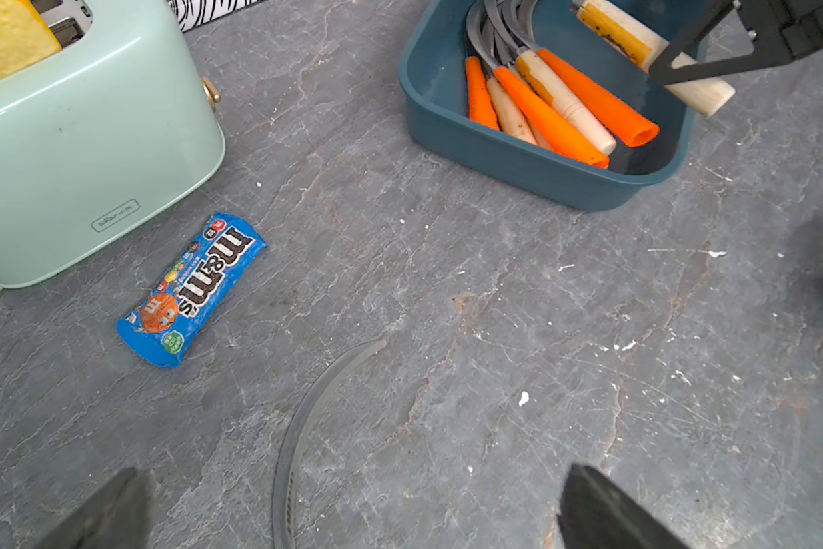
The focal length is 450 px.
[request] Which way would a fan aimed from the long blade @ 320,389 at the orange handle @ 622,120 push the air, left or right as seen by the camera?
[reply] right
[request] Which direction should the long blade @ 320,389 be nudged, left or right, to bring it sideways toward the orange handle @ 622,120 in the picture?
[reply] right
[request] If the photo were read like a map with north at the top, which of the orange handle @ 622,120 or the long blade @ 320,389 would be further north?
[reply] the orange handle
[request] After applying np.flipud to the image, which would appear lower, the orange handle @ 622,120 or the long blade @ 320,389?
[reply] the orange handle
